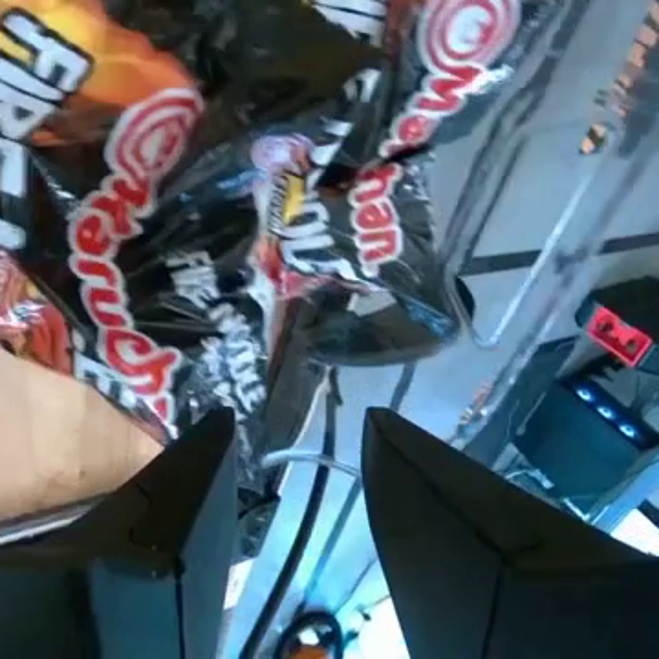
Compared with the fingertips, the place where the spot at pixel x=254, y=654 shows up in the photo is lower.
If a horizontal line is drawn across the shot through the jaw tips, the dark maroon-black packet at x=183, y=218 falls above it.
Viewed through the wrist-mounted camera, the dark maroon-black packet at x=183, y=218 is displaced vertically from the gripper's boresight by 0.04 m up.
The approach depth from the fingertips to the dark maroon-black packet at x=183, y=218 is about 0.02 m.
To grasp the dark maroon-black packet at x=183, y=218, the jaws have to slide left.
